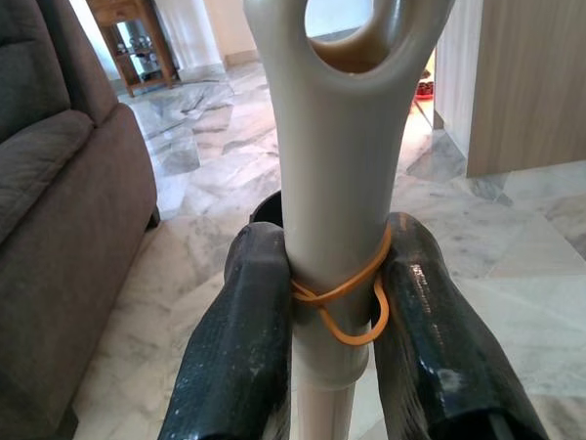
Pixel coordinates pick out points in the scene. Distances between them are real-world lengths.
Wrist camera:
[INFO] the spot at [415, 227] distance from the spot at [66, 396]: 104.3 cm
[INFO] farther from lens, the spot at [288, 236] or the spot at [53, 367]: the spot at [53, 367]
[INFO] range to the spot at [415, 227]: 8.2 cm
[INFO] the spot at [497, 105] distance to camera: 122.6 cm
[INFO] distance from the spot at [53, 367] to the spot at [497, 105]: 138.3 cm
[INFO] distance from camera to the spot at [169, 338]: 109.9 cm
